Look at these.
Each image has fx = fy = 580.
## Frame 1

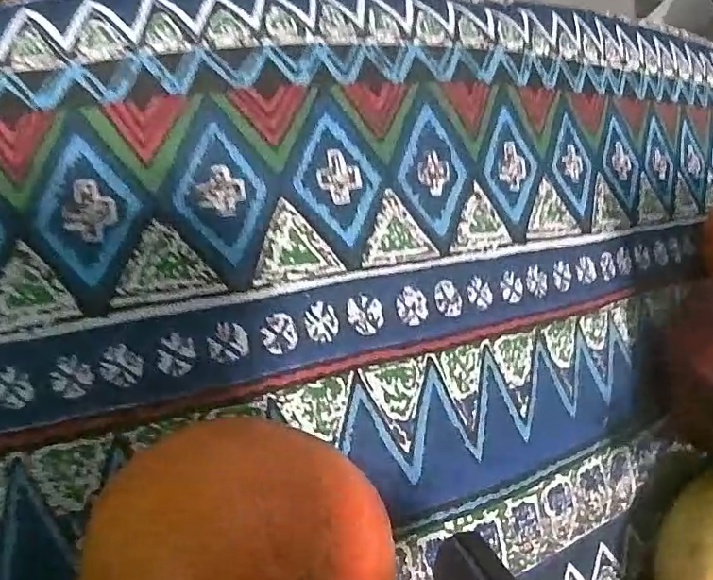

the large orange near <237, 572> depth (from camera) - 88 mm
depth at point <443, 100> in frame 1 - 189 mm
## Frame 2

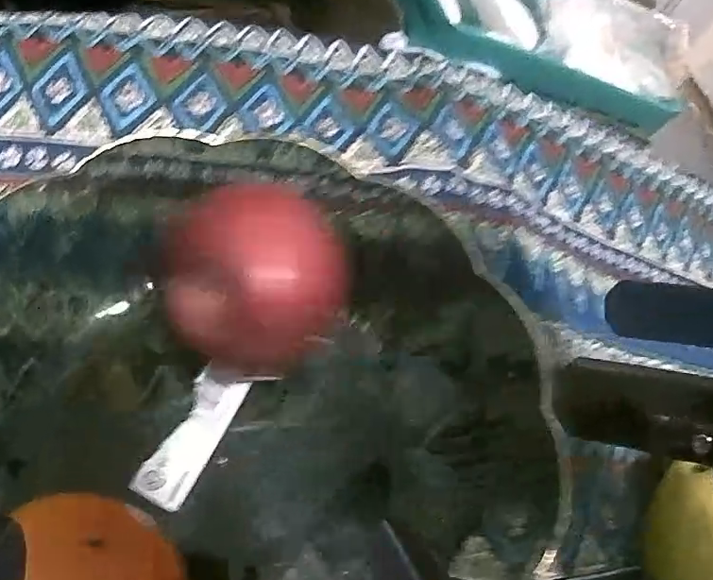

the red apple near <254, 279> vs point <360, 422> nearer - the red apple near <254, 279>
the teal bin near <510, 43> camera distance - 473 mm
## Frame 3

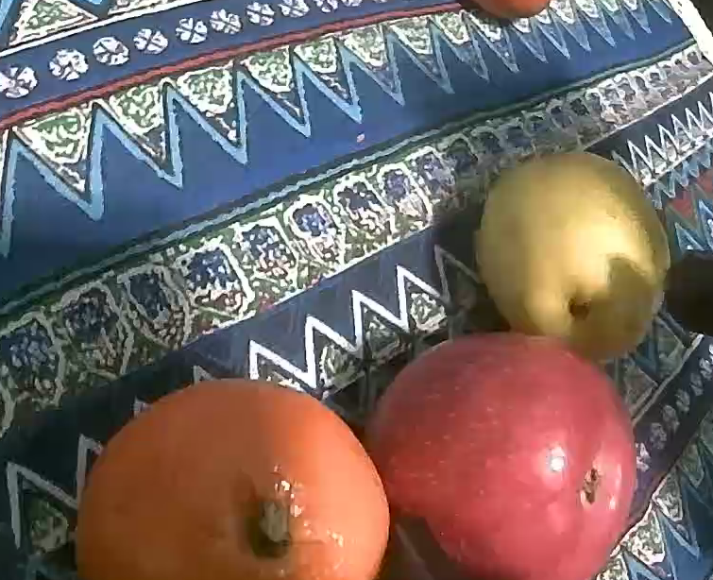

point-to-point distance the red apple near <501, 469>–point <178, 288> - 92 mm
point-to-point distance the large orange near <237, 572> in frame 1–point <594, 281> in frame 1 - 181 mm
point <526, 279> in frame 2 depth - 299 mm
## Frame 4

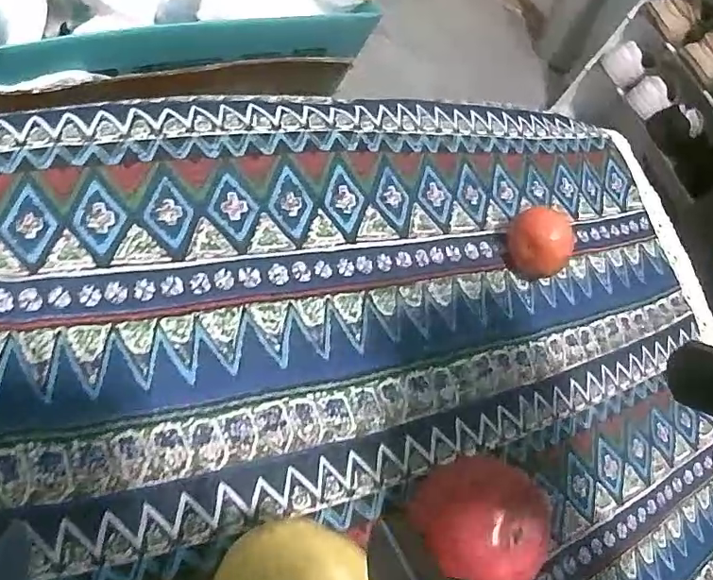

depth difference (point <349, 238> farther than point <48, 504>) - 151 mm
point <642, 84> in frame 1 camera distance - 247 mm
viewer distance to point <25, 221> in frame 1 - 127 mm
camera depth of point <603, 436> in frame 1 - 204 mm
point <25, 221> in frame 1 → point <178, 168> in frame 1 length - 43 mm
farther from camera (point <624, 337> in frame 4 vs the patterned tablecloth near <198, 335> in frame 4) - point <624, 337> in frame 4
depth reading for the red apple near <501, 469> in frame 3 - 113 mm
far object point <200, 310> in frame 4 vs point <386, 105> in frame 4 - point <386, 105> in frame 4
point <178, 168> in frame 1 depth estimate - 150 mm
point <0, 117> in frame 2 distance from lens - 240 mm
